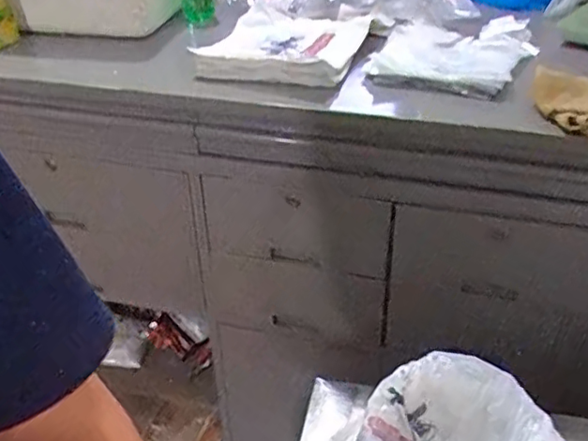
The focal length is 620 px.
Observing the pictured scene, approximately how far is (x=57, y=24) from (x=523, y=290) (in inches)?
34.22

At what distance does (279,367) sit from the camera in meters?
1.160

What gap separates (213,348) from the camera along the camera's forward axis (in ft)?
4.063

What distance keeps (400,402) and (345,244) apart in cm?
37.4

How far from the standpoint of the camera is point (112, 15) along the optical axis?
40.40 inches

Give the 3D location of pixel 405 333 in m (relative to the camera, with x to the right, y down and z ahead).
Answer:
(0.186, 0.189, 1.033)

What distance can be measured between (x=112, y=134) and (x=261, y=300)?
37.0 cm

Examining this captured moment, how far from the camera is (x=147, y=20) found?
104.0cm

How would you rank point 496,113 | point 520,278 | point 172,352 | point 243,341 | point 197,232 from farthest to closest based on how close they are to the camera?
point 172,352, point 243,341, point 197,232, point 520,278, point 496,113

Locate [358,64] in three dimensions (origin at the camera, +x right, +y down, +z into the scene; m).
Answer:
(0.102, -0.246, 0.958)

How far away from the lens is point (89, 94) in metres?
0.994

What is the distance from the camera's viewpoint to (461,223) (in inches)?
33.59

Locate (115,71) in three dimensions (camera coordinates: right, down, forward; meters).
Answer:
(-0.288, -0.242, 0.997)

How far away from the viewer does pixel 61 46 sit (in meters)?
1.015

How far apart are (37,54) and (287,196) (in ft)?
1.564

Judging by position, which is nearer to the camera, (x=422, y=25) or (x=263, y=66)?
(x=263, y=66)

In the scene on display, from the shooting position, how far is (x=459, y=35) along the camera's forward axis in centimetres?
103.8

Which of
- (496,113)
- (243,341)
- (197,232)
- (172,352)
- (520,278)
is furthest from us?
(172,352)

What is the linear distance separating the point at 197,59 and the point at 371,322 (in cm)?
51.0

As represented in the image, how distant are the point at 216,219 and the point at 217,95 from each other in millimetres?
201

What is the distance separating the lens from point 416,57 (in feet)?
3.076

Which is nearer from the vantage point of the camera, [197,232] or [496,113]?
[496,113]

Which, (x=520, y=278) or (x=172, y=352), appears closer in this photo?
(x=520, y=278)
